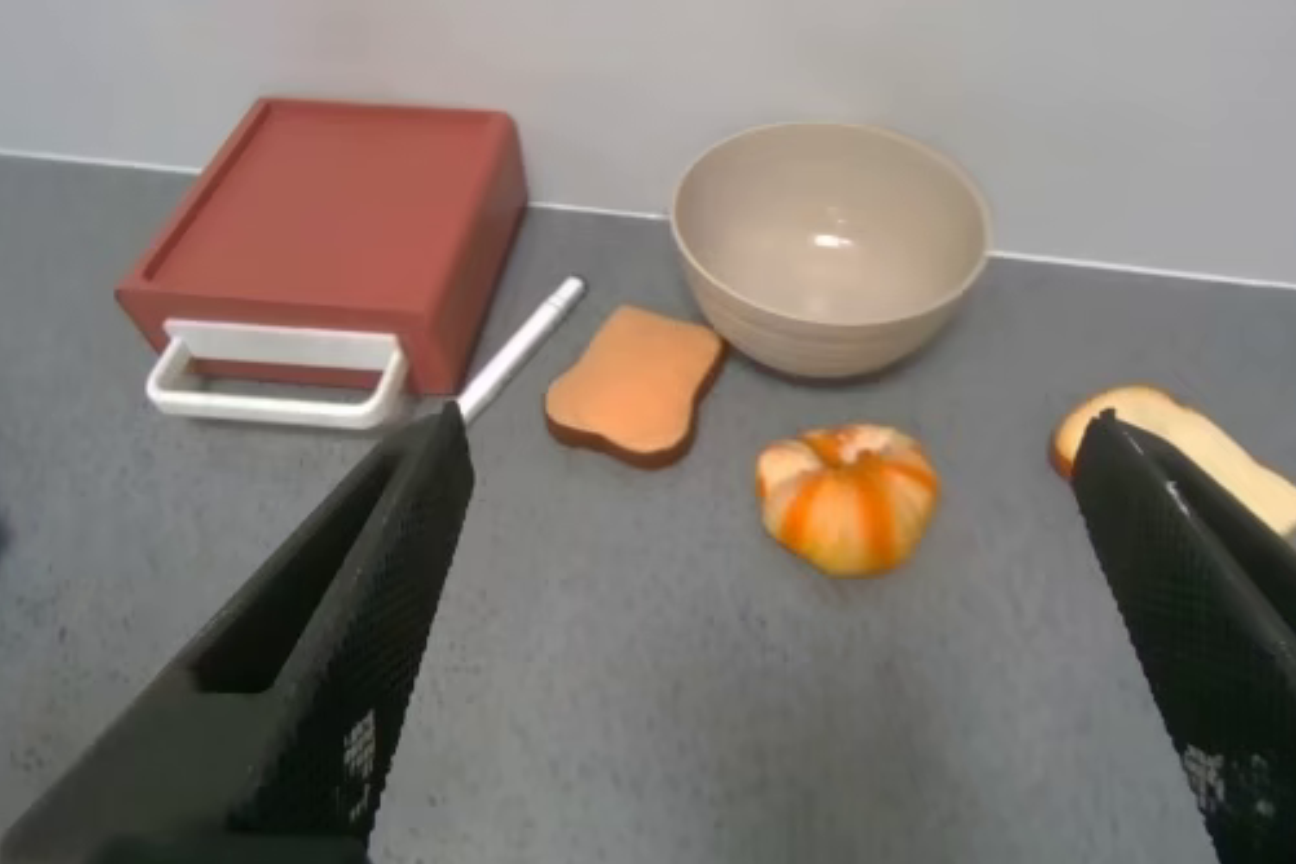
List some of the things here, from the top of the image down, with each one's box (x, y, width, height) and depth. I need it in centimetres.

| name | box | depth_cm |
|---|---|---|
| red box | [116, 98, 412, 295] | 54.8 |
| beige bowl | [670, 124, 321, 254] | 60.4 |
| toast slice | [546, 305, 178, 163] | 52.9 |
| orange pumpkin | [758, 424, 181, 153] | 45.7 |

